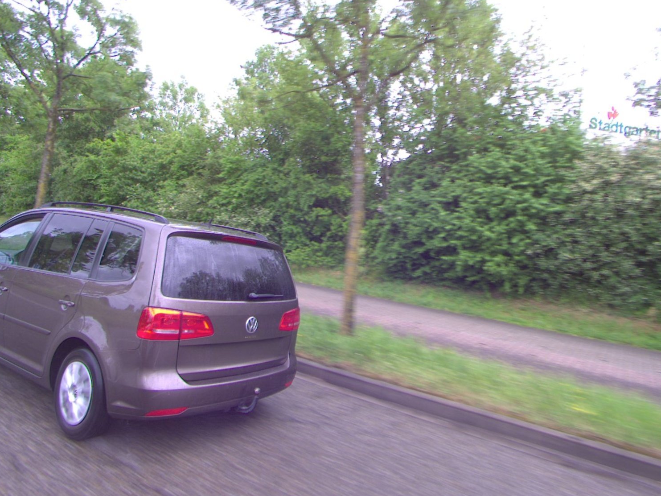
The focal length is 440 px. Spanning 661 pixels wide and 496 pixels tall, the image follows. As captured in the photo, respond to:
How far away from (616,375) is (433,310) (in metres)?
5.13

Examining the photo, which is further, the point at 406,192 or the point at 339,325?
the point at 406,192

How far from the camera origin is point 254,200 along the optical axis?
17.9 meters

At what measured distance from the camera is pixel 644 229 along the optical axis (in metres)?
10.0

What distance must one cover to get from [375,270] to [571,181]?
6646 millimetres

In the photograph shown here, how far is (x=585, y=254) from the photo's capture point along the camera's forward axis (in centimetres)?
1057

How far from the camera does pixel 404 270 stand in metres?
14.0

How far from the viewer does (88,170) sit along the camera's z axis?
78.2 feet

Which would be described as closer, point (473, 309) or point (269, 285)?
point (269, 285)

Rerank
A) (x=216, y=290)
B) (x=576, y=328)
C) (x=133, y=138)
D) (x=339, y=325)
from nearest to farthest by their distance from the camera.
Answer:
(x=216, y=290) → (x=339, y=325) → (x=576, y=328) → (x=133, y=138)

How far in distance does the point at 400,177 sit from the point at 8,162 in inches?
1116

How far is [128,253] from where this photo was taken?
394cm

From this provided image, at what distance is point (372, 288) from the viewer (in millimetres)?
13156

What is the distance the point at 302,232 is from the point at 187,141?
8.10 metres

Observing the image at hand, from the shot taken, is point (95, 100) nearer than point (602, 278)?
No

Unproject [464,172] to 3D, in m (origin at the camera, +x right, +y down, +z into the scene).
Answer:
(4.01, -2.18, 12.90)

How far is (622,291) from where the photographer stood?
34.0 ft

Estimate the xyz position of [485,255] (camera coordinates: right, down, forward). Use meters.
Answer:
(4.20, 0.20, 11.60)

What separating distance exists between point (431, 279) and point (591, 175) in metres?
5.25

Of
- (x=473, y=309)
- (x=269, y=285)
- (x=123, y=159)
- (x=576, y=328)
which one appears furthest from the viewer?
(x=123, y=159)

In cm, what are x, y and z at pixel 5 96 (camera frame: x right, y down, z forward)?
(-1194, -539, 1747)

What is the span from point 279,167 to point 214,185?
9.73ft

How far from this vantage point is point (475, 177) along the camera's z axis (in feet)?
40.3
